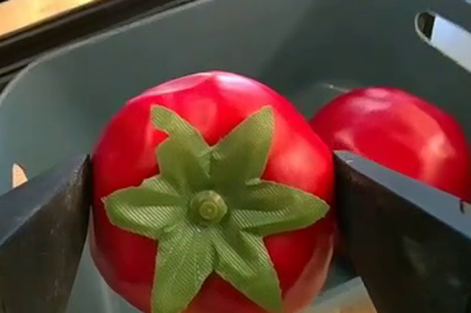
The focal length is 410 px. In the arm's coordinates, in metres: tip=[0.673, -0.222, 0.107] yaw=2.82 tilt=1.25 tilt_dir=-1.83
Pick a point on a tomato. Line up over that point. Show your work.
Tomato: at (208, 206)
Spot straight below the gripper: (218, 169)
Error right in the picture ≈ -0.002 m
Error up in the picture ≈ -0.021 m
Picture right, in the arm's axes = (cos(yaw), sin(yaw)) = (cos(2.82), sin(2.82)) = (-0.949, 0.316)
Picture up, in the arm's axes = (-sin(yaw), cos(yaw)) = (-0.316, -0.949)
Move = error right · picture right + error up · picture up = -0.002 · (-0.949, 0.316) + (-0.021) · (-0.316, -0.949) = (0.009, 0.019) m
New position = tip + move = (0.673, -0.222) + (0.009, 0.019) = (0.682, -0.203) m
Distance to move = √(0.009² + 0.019²) = 0.021 m
Lined up to begin with (within 0.02 m)? 0.021 ≥ 0.02, so no
